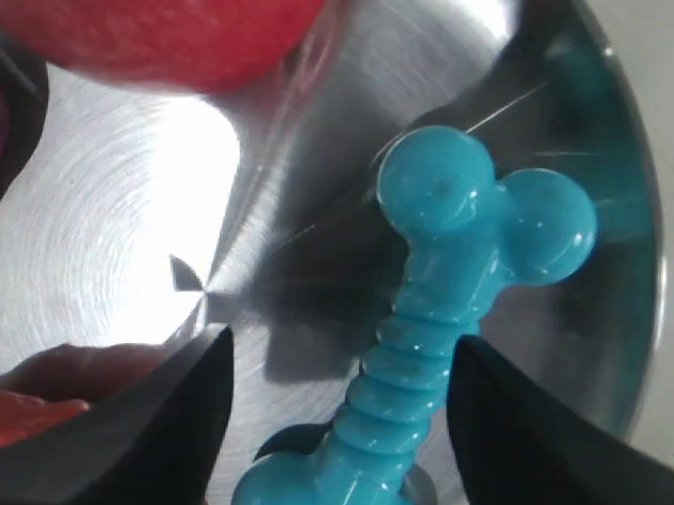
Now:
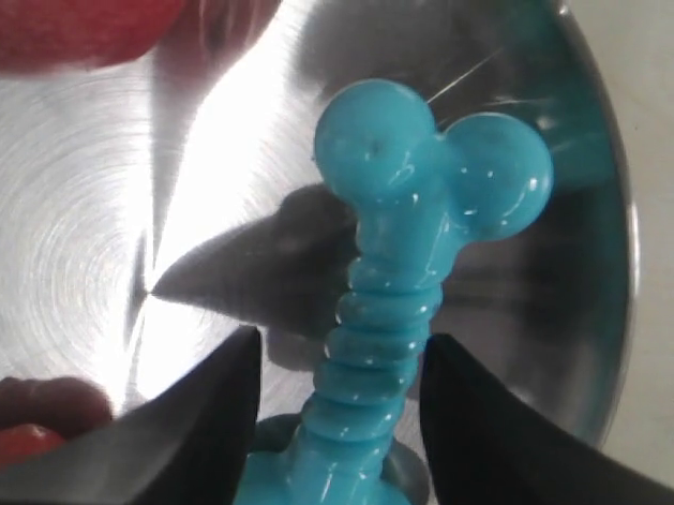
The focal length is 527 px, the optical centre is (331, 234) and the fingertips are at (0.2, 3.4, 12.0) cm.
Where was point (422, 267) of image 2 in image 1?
[465, 302]
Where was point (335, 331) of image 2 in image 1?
[375, 349]
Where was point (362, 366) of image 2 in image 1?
[397, 385]
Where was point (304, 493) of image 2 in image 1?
[330, 495]
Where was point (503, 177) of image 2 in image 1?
[551, 229]
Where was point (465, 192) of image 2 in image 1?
[515, 238]
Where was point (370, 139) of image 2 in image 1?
[434, 182]
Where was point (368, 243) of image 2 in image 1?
[416, 274]
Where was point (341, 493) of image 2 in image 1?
[362, 500]
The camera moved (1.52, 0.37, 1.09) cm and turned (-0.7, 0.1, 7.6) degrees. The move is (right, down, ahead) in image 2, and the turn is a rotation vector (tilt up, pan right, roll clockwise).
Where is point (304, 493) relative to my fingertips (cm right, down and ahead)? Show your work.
Match in image 1: (330, 495)
Lens distortion: small
Corrected for the turn = (330, 495) rotated by (0.7, -0.1, -7.6) degrees = (363, 485)
Parallax in x = 363 - 304 = 59 px
Pixels from centre = 363 - 331 = 32 px
Depth = (focal length * move right - pixels from centre * move ahead) / parallax = (527 * 1.52 - 32 * 1.09) / 59 = (801.04 - 34.88) / 59 = 766.16 / 59 = 13.0 cm
Right of the camera = (x - centre x) * depth / focal length = (304 - 331) * 13.0 / 527 = -0.7 cm
Down from the camera = (y - centre y) * depth / focal length = (493 - 234) * 13.0 / 527 = 6.4 cm
Offset = (right, down, depth) - fingertips = (-0.7, 6.4, 13.0) - (0.2, 3.4, 12.0) = (-0.9, 3.0, 1.0) cm
If I closed now, would that point be between the fingertips? no
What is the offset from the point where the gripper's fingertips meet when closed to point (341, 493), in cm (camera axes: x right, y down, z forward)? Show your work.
Match in image 1: (362, 500)
Lens distortion: small
Corrected for the turn = (362, 500) rotated by (0.7, -0.1, -7.6) degrees = (395, 486)
Parallax in x = 395 - 341 = 54 px
Pixels from centre = 395 - 331 = 64 px
Depth = (focal length * move right - pixels from centre * move ahead) / parallax = (527 * 1.52 - 64 * 1.09) / 54 = (801.04 - 69.76) / 54 = 731.28 / 54 = 13.5 cm
Right of the camera = (x - centre x) * depth / focal length = (341 - 331) * 13.5 / 527 = 0.3 cm
Down from the camera = (y - centre y) * depth / focal length = (493 - 234) * 13.5 / 527 = 6.6 cm
Offset = (right, down, depth) - fingertips = (0.3, 6.6, 13.5) - (0.2, 3.4, 12.0) = (0.1, 3.2, 1.5) cm
If I closed now, would that point be between the fingertips? no
